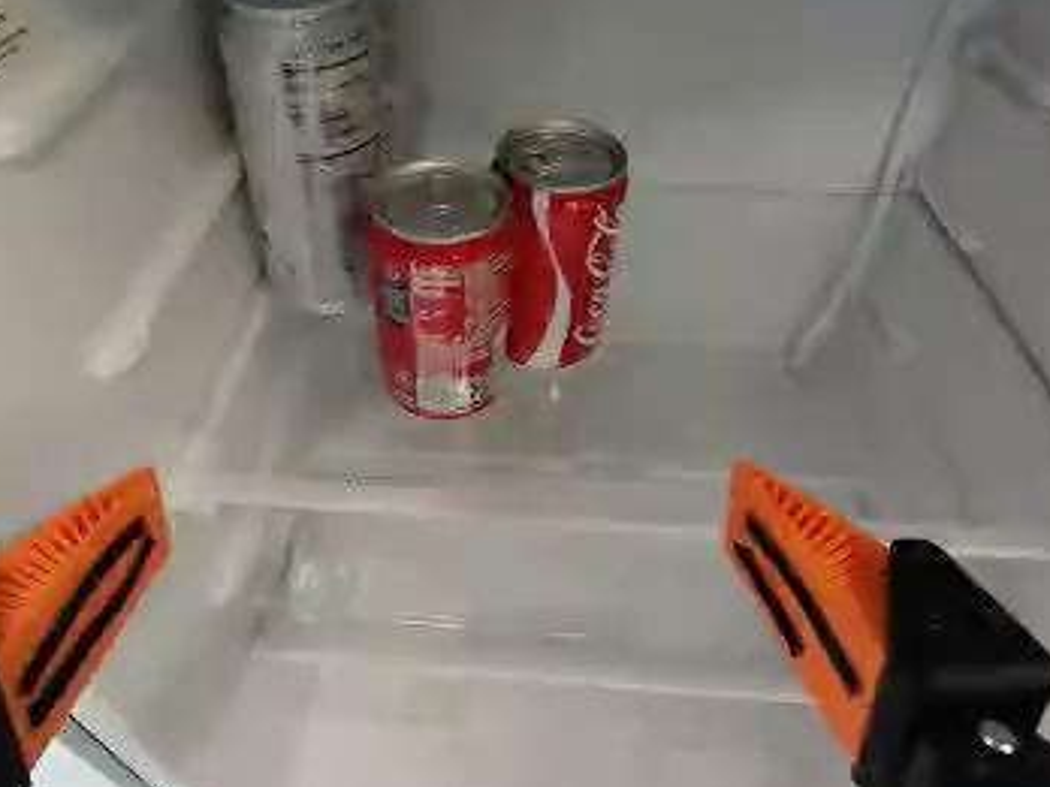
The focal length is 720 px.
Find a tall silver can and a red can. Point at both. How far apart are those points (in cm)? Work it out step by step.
Tall silver can: at (300, 58), depth: about 28.6 cm
Red can: at (568, 170), depth: about 29.4 cm
Offset in the image plane: about 11.6 cm
Depth offset = 29.4 - 28.6 = 0.8 cm
Distance = sqrt(offset in the image plane^2 + depth offset^2) = sqrt(11.6^2 + 0.8^2) = 11.6 cm
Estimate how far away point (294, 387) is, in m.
0.436
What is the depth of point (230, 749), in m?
0.406
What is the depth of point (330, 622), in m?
0.464
